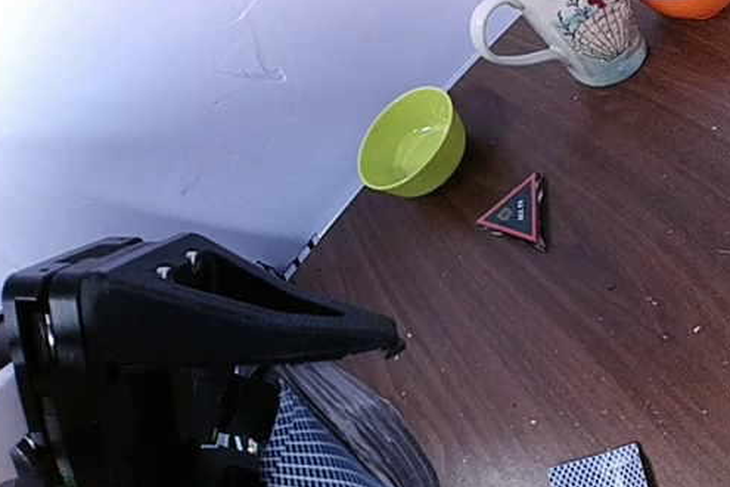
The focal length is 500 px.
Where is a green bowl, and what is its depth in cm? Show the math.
Pixel: (413, 145)
Edge pixels: (371, 188), (453, 107)
Size in pixels = sqrt((453 - 371)^2 + (188 - 107)^2) = 115 px
Actual size: about 10.8 cm
Distance = focal length * actual size / size in pixels = 500 * 10.8 / 115 = 47.0 cm
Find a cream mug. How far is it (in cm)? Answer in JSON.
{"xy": [572, 0], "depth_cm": 29.8}
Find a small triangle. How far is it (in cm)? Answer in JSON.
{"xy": [513, 217], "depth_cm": 38.8}
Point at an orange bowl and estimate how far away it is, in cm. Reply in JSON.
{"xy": [698, 3], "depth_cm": 30.0}
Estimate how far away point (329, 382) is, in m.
0.130
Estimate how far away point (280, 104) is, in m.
0.507
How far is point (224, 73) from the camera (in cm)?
45.7
